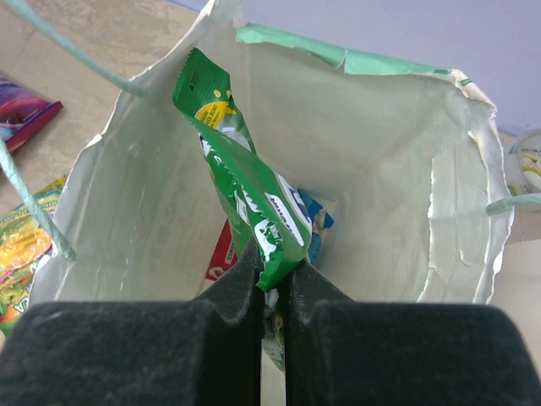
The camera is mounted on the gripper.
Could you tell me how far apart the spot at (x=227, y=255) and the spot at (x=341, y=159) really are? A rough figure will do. Approx. 0.15 m.
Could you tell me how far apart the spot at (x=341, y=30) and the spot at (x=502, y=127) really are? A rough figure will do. Approx. 0.26 m.
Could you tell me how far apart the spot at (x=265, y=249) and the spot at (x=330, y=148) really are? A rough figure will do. Approx. 0.20 m.
